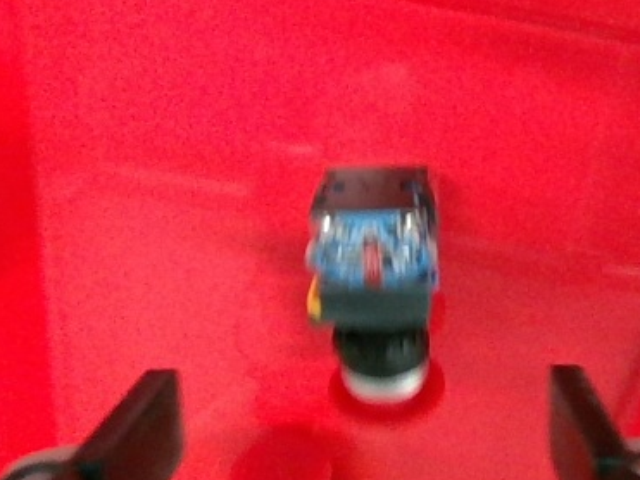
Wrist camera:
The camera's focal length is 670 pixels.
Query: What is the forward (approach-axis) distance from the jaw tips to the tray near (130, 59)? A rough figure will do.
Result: 36 millimeters
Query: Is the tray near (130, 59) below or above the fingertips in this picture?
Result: above
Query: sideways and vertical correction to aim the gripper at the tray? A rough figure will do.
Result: 70 millimeters to the left, then 89 millimeters up
